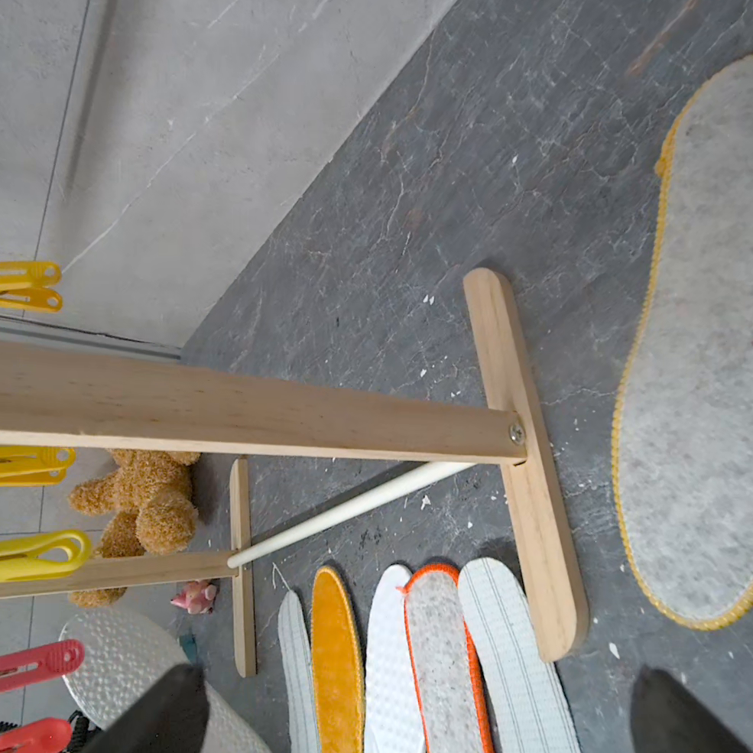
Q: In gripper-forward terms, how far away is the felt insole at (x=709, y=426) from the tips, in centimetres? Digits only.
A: 13.4
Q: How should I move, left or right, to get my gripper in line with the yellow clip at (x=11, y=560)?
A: left
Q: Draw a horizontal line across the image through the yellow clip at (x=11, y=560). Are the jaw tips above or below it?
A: below
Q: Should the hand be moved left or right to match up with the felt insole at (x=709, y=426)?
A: right
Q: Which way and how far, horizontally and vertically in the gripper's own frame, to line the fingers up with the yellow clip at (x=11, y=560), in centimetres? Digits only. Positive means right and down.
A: [-16.2, 5.4]
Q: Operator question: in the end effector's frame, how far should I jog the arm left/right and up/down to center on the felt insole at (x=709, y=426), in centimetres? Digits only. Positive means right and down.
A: [12.3, 2.3]
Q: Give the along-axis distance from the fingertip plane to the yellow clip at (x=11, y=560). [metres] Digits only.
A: 0.089
